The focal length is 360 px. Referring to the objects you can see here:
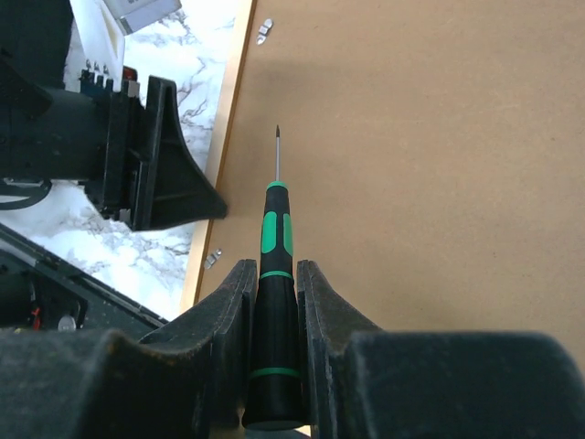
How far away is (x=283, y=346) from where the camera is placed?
102mm

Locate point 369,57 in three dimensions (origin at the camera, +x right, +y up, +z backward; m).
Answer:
(0.057, 0.124, -0.270)

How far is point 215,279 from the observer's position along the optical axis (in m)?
0.320

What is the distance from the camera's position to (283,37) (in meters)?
0.302

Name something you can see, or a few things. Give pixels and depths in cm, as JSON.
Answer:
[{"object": "backing board", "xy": [439, 183], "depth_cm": 24.5}, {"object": "screwdriver", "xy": [274, 230], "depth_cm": 14.1}]

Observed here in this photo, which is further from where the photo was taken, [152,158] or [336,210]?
[336,210]

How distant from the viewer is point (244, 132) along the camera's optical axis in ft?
1.025

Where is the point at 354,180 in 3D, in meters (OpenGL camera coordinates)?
(0.044, 0.031, -0.270)

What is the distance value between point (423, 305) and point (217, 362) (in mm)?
206

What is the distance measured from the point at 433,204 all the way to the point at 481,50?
0.352ft

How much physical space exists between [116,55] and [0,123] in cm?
7.0

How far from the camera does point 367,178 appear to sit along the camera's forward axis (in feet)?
0.872

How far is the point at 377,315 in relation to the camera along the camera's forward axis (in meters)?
0.258

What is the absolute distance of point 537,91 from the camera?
22.4cm

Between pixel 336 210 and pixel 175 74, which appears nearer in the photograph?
pixel 336 210

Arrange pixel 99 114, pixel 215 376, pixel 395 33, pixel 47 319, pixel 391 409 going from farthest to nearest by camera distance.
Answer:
1. pixel 47 319
2. pixel 395 33
3. pixel 99 114
4. pixel 215 376
5. pixel 391 409

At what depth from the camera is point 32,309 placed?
42.5 cm

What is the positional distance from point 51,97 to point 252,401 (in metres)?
0.206
